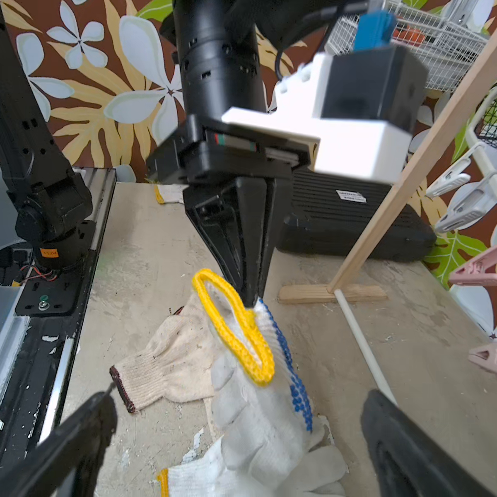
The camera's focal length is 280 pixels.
- If the end effector travels 3 in straight along where it's pointed, does it stop short of the clips @ (x=480, y=271)?
A. Yes
B. No
- A. Yes
- Relative to my fingertips, how far to the side is the clips @ (x=480, y=271)?
A. right: 8.6 in
B. left: 8.6 in
- A. right: 8.6 in
